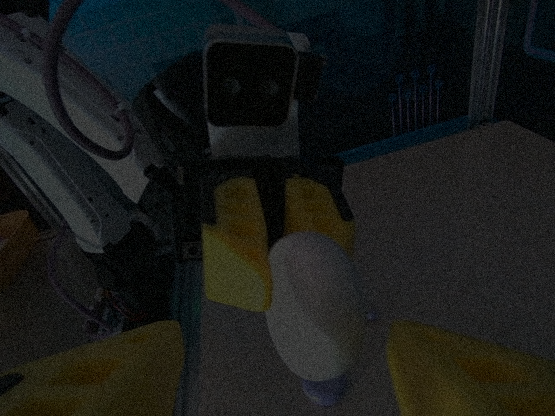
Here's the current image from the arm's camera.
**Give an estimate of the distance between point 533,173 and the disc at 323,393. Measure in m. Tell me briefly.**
Looks like 0.530 m.

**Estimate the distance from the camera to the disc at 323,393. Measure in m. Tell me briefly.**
The disc at 323,393 sits about 0.361 m away.

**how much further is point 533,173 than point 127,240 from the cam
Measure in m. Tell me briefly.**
Looks like 0.124 m.

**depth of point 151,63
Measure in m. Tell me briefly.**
0.650 m, roughly.

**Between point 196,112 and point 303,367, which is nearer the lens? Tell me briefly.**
That's point 303,367.

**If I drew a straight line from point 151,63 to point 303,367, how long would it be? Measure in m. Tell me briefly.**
approx 0.684 m

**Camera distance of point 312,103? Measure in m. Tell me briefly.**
Roughly 0.751 m from the viewpoint.

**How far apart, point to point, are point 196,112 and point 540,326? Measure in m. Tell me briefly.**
0.433 m

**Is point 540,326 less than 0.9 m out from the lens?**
Yes.

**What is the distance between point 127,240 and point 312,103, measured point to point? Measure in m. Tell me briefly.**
Straight line: 0.490 m.

